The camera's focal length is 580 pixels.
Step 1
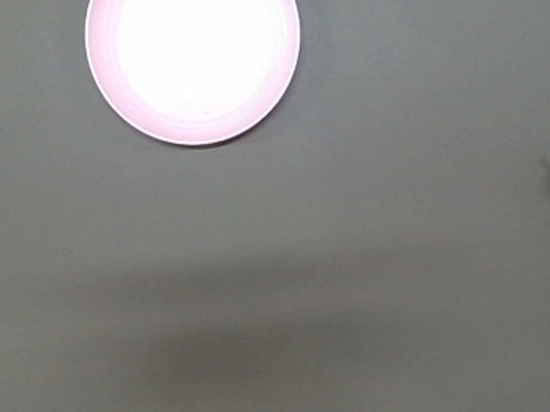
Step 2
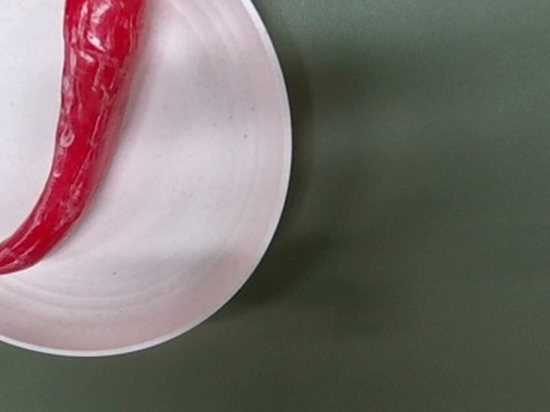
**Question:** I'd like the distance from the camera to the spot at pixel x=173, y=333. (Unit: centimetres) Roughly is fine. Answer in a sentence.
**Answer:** The depth of the spot at pixel x=173, y=333 is 25 cm.

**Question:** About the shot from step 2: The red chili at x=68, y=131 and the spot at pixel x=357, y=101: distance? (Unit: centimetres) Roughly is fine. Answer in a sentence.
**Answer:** As the crow flies, the red chili at x=68, y=131 to the spot at pixel x=357, y=101 is 12 cm.

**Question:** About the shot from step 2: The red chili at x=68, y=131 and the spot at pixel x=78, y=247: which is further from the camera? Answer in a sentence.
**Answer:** Looking at the red chili at x=68, y=131 and the spot at pixel x=78, y=247, the one further back is the spot at pixel x=78, y=247.

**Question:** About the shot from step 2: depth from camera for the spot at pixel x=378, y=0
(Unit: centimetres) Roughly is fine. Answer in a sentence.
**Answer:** The camera depth at the spot at pixel x=378, y=0 is 23 cm.

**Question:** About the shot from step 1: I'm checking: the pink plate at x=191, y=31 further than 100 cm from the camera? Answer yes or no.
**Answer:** No

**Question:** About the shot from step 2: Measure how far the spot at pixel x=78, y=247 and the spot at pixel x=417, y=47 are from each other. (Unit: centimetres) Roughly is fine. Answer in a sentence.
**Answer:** The segment joining the spot at pixel x=78, y=247 and the spot at pixel x=417, y=47 has a length of 17 cm.

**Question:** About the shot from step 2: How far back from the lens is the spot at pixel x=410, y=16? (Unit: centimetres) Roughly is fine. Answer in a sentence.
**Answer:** The camera is separated from the spot at pixel x=410, y=16 by 23 cm.

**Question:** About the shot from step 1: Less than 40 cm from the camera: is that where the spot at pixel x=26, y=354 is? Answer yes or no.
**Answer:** No

